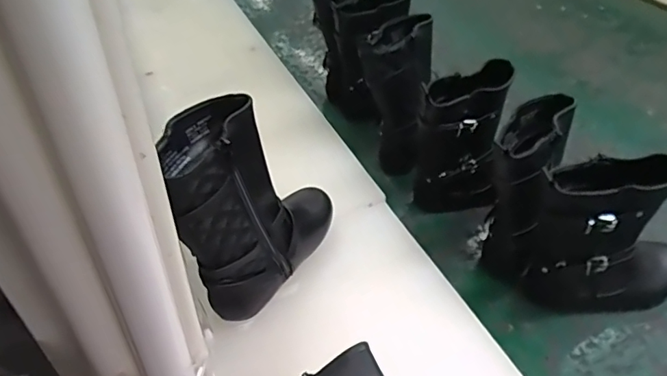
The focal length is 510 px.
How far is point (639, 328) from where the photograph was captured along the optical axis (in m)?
0.529

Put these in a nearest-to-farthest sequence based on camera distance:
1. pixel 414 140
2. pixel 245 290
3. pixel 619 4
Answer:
pixel 245 290, pixel 414 140, pixel 619 4

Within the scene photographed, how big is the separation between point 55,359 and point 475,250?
17.47 inches

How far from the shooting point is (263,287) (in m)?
0.465

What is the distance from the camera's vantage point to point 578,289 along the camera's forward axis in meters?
0.514

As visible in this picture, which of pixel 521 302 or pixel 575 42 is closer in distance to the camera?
pixel 521 302

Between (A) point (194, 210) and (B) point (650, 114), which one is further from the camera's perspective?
(B) point (650, 114)

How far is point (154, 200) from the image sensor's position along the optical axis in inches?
10.97

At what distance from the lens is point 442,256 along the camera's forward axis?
0.602 metres

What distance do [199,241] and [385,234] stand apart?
0.233 metres

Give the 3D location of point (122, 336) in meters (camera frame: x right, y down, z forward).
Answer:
(-0.136, 0.096, 0.332)

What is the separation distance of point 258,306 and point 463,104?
0.285 meters

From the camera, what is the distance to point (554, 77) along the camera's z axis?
2.907ft

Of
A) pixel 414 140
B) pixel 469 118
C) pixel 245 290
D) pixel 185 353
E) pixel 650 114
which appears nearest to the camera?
pixel 185 353

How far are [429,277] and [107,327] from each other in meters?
0.302

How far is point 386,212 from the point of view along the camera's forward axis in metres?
0.586

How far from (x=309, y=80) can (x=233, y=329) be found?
1.799 feet

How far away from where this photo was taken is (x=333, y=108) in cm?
83.1

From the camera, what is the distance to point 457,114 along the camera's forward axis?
0.530 m

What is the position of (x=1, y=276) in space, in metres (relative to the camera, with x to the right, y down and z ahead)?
(-0.214, 0.057, 0.331)

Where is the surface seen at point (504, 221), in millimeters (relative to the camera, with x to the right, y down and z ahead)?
(173, 34, 519)

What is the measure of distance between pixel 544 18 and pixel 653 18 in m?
0.217
